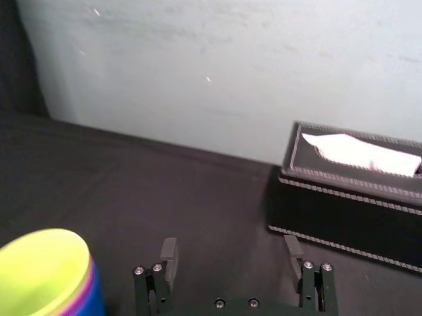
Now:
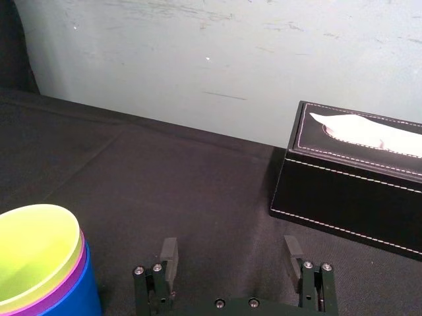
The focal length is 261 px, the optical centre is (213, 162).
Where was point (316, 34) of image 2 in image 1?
[310, 54]
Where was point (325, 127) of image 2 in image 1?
[317, 148]
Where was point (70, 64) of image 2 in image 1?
[77, 86]
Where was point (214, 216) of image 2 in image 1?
[214, 235]
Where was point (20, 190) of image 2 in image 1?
[31, 212]
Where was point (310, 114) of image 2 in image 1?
[303, 135]
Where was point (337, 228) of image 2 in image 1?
[332, 243]
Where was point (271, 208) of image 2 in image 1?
[269, 224]
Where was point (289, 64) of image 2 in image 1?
[287, 83]
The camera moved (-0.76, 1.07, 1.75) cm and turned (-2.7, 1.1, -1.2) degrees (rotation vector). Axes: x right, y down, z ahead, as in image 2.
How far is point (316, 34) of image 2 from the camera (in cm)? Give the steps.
Match in image 1: (310, 54)
Lens distortion: small
With the camera's turn undone = (310, 54) rotated by (2.7, -1.1, 1.2) degrees = (309, 42)
Shift in y = 42 - 34 = 8 px, too small to triangulate
Depth ≈ 53.2 cm
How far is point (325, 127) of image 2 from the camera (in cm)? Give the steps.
Match in image 1: (317, 148)
Lens distortion: small
With the camera's turn undone = (317, 148) rotated by (2.7, -1.1, 1.2) degrees = (312, 138)
Shift in x = 312 - 325 = -13 px
Pixels from centre = 312 - 213 = 99 px
Depth = (focal length × move right - pixels from centre × move ahead) / shift = (261 × (-0.76) - 99 × 1.75) / (-13) = (-198.36 - 173.25) / (-13) = -371.61 / (-13) = 28.6 cm
